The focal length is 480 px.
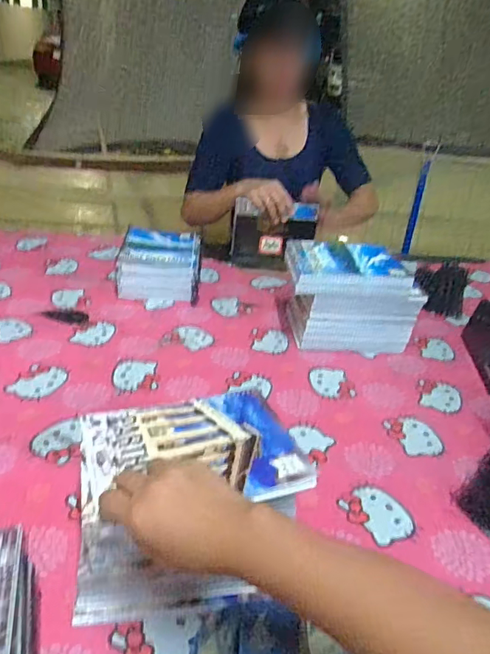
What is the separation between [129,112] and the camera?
1.755 metres

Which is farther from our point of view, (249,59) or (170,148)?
(170,148)

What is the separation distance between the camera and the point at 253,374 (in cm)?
79.4

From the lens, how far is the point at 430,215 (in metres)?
2.013

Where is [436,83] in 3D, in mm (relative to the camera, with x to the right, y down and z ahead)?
(682, -868, 1708)

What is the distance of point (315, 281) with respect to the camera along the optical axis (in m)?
0.807

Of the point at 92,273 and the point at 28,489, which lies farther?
the point at 92,273

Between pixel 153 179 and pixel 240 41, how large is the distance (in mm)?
709

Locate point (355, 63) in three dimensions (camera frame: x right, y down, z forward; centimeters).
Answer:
(39.9, -95.4, 173.4)

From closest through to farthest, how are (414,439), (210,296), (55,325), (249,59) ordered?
(414,439) < (55,325) < (210,296) < (249,59)

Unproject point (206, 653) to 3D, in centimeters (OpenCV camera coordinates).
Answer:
(-3.3, 28.0, 41.2)

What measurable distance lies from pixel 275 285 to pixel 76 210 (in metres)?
1.118

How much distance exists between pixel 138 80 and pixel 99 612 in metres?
1.732

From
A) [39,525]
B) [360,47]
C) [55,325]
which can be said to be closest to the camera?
[39,525]

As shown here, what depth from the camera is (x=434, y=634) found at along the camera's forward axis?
27.9cm

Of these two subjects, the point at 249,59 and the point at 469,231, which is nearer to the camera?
the point at 249,59

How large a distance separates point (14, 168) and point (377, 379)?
164.4cm

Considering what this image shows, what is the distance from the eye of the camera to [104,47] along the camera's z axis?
166.6cm

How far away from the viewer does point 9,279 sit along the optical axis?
1.010 meters

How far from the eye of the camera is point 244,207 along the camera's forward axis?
3.813 feet

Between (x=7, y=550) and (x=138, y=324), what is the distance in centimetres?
53.7

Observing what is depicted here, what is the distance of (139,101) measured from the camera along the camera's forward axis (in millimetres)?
1746

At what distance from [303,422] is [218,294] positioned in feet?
1.385
